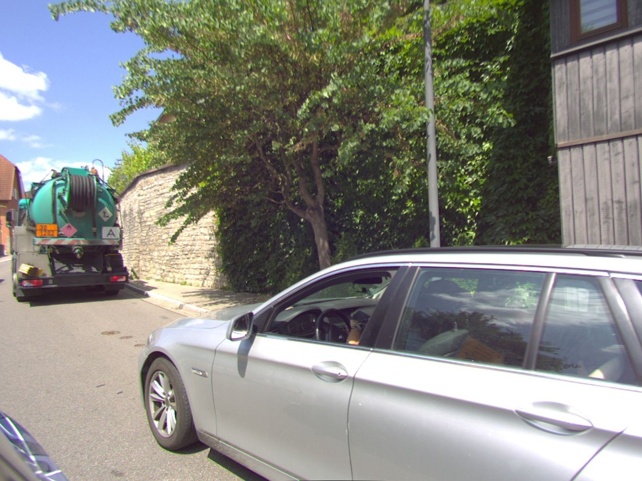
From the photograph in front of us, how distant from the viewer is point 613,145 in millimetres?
4191

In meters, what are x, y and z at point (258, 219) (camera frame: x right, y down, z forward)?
(-1.34, -0.44, 8.70)

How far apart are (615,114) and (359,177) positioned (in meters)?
5.29

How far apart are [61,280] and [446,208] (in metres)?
8.75

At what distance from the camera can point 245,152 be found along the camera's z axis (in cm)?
865

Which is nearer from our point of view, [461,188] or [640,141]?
[640,141]

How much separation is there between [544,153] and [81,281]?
33.7ft

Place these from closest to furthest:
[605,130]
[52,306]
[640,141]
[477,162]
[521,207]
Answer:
[640,141] < [605,130] < [521,207] < [477,162] < [52,306]

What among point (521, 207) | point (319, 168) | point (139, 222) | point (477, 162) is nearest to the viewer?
point (521, 207)

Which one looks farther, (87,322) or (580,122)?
(87,322)

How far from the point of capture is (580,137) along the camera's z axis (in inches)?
178

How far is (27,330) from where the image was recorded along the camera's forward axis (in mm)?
7291

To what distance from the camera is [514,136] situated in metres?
6.67

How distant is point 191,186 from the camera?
9455 mm

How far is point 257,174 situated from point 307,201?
223 centimetres

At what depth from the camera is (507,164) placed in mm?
6612

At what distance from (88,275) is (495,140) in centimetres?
951

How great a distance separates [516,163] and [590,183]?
2.32 meters

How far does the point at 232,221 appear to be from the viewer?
10.7 m

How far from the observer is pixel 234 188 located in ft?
32.0

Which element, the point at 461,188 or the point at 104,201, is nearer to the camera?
the point at 461,188

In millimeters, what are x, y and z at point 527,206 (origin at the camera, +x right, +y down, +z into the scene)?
(3338, -534, 6323)

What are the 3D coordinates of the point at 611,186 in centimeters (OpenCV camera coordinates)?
(317, -57, 424)
